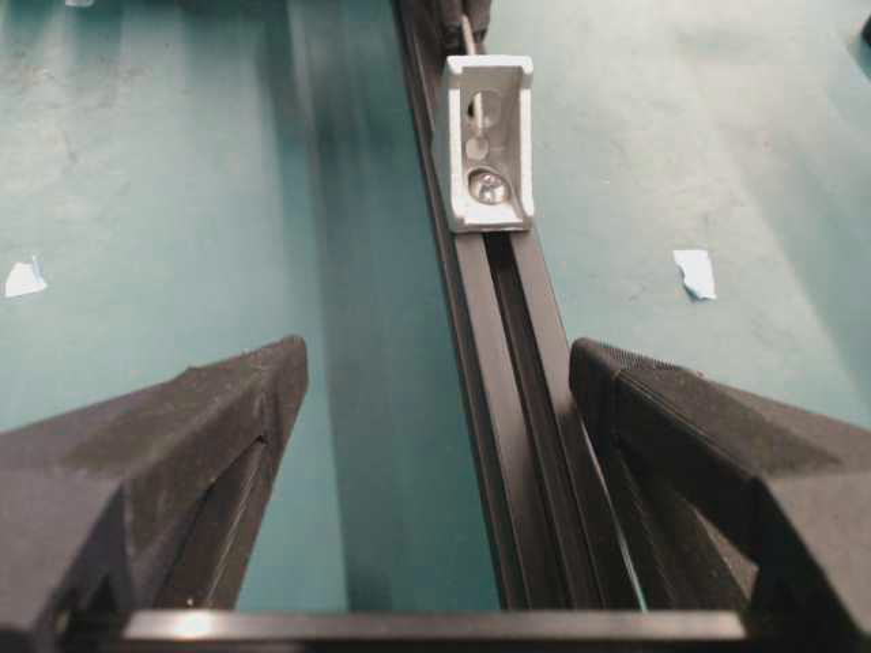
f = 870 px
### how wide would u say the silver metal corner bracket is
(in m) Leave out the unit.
0.02

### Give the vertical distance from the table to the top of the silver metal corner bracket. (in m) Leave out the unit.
0.06

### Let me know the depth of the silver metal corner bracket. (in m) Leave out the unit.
0.20

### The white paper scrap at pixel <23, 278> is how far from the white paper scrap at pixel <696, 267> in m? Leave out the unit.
0.18

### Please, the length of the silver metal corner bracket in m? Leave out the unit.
0.04

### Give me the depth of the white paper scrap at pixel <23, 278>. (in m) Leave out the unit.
0.21

